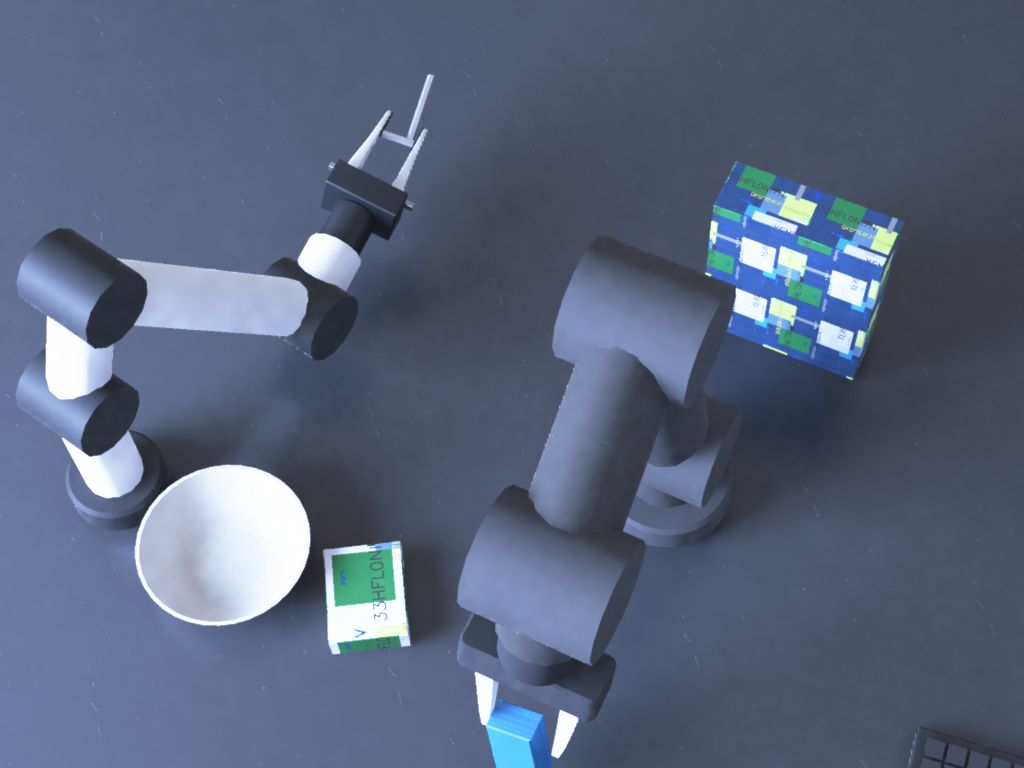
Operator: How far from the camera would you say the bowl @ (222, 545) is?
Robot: I'd say 1.68 meters.
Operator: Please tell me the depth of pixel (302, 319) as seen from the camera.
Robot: I'd estimate 1.69 meters.
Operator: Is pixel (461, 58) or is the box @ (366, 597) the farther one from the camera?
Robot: Pixel (461, 58), I'd say.
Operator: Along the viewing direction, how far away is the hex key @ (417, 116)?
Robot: Maybe 1.82 meters.
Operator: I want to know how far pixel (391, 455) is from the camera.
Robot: Around 1.73 meters.
